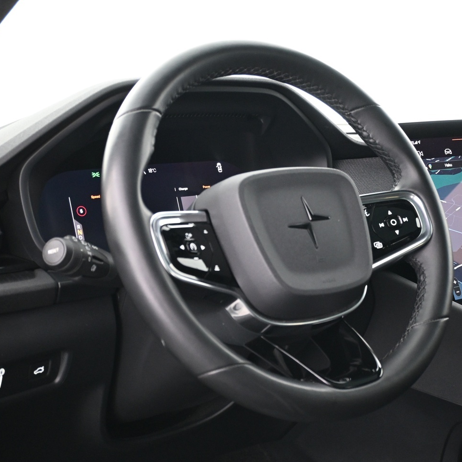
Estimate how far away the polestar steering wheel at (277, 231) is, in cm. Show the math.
Edges: (279, 47), (279, 418)
Physical span ≈ 34.4 cm
Span in the image = 418 - 47 = 371 px
Focal length ≈ 880 px
Depth = focal length · physical span / span in the image = 880 · 34.4 / 371 = 81.6 cm
